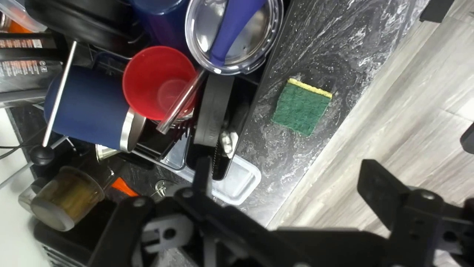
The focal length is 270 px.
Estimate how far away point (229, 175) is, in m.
0.628
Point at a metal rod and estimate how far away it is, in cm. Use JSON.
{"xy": [46, 139], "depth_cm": 30.9}
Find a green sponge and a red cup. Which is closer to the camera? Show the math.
Green sponge: at (303, 101), depth ~ 41.8 cm
Red cup: at (160, 71), depth ~ 33.2 cm
Depths: 33.2 < 41.8
Answer: red cup
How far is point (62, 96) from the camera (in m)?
0.313
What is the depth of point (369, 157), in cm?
151.4
